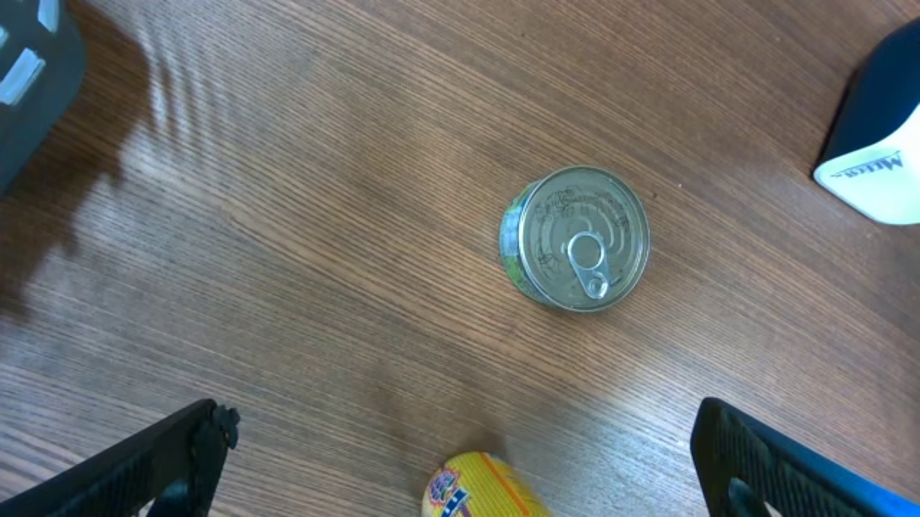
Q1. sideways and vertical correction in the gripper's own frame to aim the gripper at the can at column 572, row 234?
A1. Right: 5.9cm, down: 2.3cm.

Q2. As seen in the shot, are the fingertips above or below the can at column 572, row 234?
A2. Below.

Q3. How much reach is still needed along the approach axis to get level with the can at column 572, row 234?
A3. 15.3cm.

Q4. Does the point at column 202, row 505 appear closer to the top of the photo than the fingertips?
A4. No.

